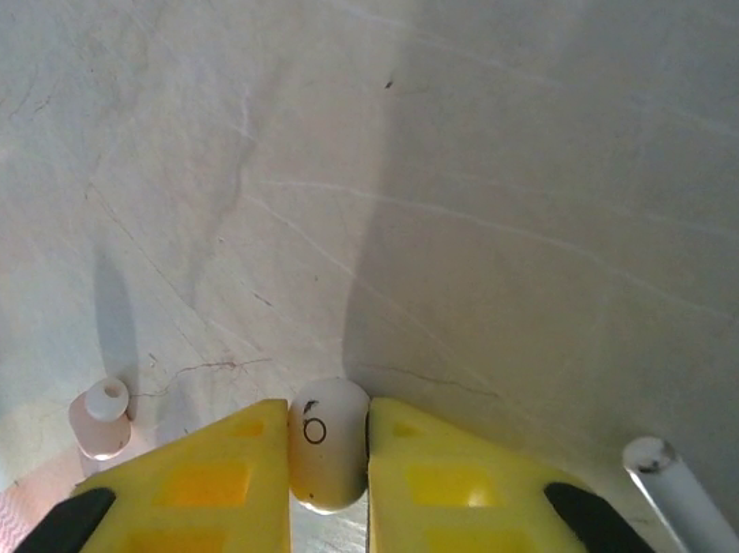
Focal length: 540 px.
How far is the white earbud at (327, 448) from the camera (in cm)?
8.5
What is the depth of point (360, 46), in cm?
7.3
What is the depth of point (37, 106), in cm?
13.9
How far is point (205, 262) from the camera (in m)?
0.11
